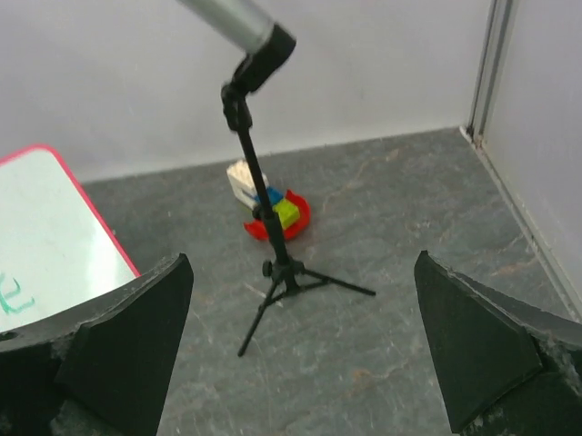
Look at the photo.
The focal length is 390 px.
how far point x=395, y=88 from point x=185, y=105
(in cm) 37.5 centimetres
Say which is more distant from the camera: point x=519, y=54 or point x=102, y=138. Point x=102, y=138
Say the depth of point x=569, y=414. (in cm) 6.2 centimetres
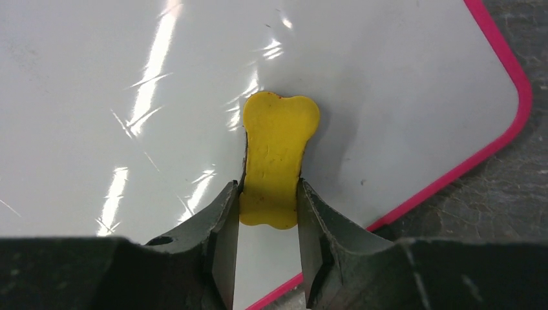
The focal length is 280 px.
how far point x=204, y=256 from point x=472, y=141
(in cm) 15.5 centimetres
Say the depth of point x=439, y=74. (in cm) 14.3 centimetres
